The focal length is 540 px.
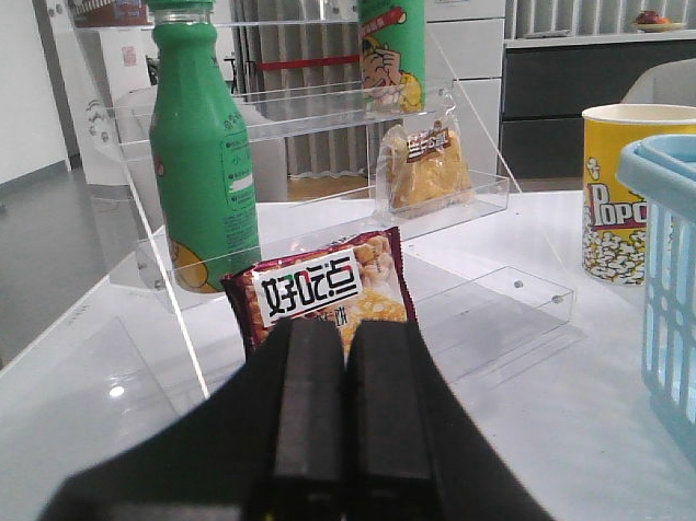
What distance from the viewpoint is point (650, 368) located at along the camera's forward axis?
397 millimetres

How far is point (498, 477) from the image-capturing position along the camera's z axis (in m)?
0.073

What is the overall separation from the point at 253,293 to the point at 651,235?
263 mm

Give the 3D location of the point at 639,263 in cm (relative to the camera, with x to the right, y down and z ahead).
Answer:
(30.5, 0.3, 56.7)

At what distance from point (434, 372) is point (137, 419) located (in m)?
0.384

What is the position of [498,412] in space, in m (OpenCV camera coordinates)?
(0.112, 0.113, 0.408)

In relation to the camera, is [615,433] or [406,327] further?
[615,433]

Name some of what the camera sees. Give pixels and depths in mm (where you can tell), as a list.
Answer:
- basket (665, 172): 301 mm
- red snack bag (324, 288): 374 mm
- yellow popcorn cup (616, 183)
- green bottle (202, 161): 349 mm

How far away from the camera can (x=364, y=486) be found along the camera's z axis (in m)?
0.071

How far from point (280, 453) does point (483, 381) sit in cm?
39.4

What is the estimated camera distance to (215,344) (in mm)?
520

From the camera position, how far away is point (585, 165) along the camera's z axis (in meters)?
0.576

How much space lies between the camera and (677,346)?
0.350 m

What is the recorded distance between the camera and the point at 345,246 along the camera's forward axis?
0.389 meters

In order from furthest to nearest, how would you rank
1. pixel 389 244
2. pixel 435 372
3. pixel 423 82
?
pixel 423 82
pixel 389 244
pixel 435 372

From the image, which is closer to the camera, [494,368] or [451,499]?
[451,499]

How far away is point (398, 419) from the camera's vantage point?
81 millimetres

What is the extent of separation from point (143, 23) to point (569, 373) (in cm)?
45.8
